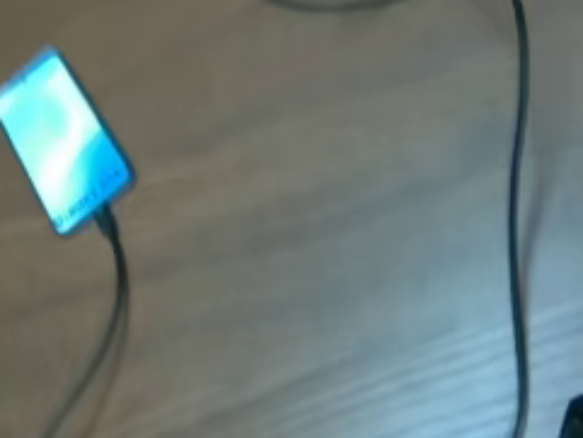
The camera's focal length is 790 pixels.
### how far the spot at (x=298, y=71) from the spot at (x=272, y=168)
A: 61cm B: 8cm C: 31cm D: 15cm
B: 8cm

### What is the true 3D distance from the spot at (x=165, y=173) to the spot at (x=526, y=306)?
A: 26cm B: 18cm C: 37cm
A: 26cm

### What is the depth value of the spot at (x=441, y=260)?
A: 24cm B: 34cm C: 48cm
C: 48cm

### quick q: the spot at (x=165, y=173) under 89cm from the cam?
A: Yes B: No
A: Yes

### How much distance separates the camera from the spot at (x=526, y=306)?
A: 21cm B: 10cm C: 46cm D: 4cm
C: 46cm

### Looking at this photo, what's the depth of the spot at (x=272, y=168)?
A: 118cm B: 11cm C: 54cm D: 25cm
C: 54cm

